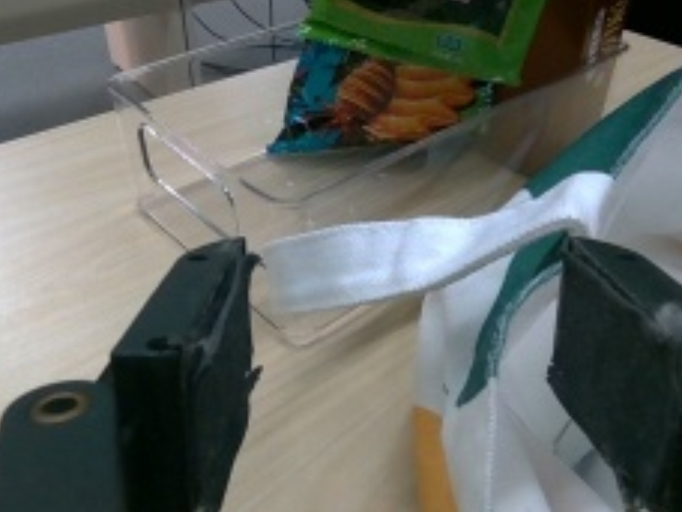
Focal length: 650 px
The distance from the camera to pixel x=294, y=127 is 39.0cm.
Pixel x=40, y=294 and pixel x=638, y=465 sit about 29.6cm from each other.
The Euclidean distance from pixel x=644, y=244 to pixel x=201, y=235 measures 21.9cm.
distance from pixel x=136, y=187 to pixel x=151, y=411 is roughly 33.6cm
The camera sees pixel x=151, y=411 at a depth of 7.3cm.
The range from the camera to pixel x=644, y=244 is 28.8cm.
